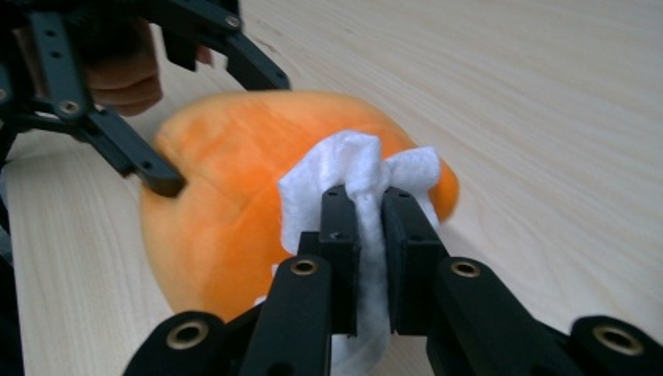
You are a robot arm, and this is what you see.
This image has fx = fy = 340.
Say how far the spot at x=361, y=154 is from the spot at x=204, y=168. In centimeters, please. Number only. 4.9
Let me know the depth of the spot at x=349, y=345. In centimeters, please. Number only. 8.5
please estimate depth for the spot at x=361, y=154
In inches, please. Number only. 3.9
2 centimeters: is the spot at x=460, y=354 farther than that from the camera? Yes.
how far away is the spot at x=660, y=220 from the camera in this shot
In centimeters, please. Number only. 18.9
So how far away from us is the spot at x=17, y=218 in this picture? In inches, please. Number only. 9.6
